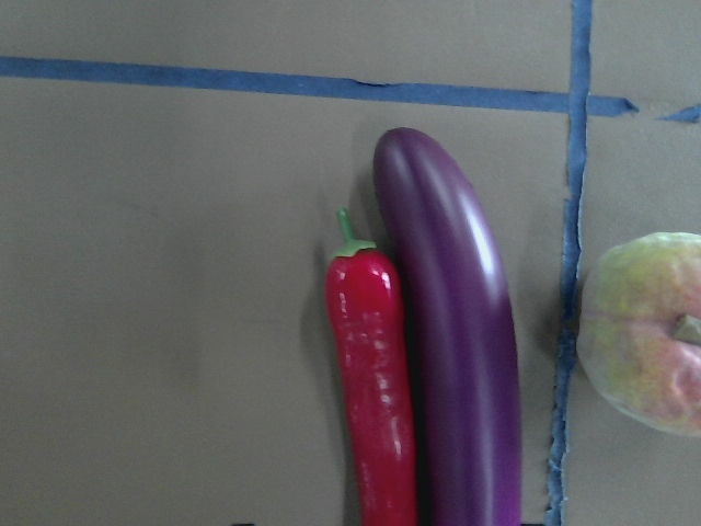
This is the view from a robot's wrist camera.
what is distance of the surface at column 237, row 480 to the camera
around 22.0 centimetres
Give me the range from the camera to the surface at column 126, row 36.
around 23.0 centimetres
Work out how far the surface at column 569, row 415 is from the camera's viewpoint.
around 22.8 centimetres
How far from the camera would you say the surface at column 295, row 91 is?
around 22.8 centimetres
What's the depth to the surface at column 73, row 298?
around 22.6 centimetres
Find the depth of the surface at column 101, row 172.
around 22.6 centimetres
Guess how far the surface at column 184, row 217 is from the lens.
around 22.6 centimetres
